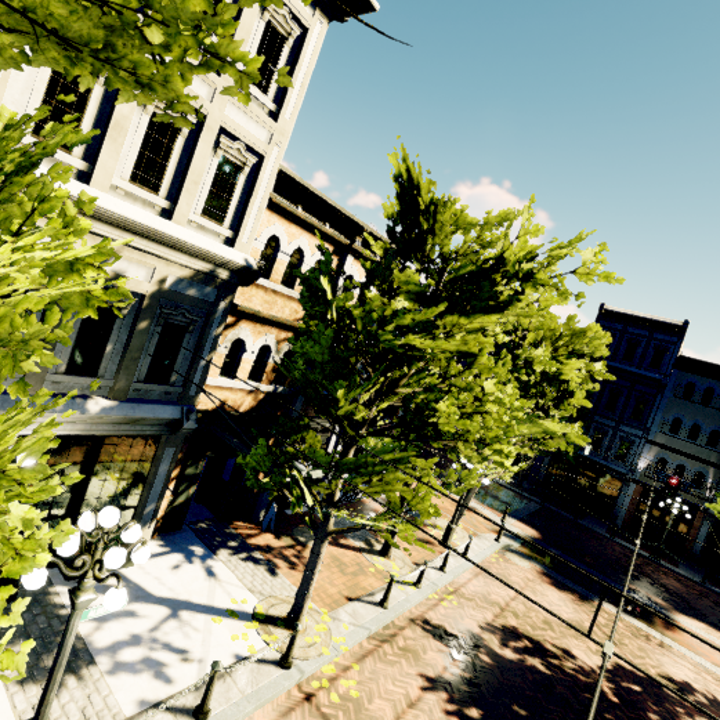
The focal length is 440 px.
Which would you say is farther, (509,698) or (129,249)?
(509,698)

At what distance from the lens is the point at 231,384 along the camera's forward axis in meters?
11.5

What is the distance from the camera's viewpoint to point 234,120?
8710mm

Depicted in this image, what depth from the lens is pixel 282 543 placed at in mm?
13397

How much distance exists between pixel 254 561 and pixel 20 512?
9.72 m

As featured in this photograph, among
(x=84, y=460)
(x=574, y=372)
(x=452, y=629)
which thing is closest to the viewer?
(x=84, y=460)

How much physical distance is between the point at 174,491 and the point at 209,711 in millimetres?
5330

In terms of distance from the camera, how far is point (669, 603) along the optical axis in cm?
2134

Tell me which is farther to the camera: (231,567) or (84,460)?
(231,567)

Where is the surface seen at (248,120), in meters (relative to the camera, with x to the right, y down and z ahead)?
(-2.43, -5.16, 9.03)

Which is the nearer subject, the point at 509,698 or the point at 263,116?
the point at 263,116

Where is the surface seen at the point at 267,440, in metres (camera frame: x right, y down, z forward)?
(-2.89, 2.41, 13.60)

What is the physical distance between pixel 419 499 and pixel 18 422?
26.5ft

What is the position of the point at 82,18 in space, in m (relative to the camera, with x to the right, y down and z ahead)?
(-1.72, -2.11, 2.47)

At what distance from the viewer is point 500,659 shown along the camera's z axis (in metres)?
12.3

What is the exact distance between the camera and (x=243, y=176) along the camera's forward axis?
9.50m

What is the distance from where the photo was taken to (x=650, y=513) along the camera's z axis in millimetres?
31113

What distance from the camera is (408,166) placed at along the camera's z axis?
325 inches

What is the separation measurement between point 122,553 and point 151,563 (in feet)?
20.3

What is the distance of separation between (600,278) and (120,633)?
1078 cm

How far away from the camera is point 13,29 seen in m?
2.67

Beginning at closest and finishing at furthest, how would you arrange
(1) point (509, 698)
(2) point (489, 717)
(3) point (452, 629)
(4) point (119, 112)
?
(4) point (119, 112)
(2) point (489, 717)
(1) point (509, 698)
(3) point (452, 629)

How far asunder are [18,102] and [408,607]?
14.2m
